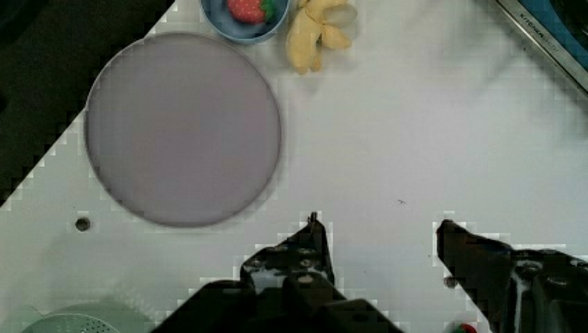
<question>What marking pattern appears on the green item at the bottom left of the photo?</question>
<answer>It has a pattern of many small holes or dots.</answer>
<question>What is the distance between the camera and the round grey plate at <185, 128>?</question>
<answer>53.3 centimetres</answer>
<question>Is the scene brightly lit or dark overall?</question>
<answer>It is brightly lit.</answer>
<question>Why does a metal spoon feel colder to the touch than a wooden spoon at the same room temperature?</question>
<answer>Metal conducts heat away from the skin faster than wood does.</answer>
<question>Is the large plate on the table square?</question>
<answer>No, it is round.</answer>
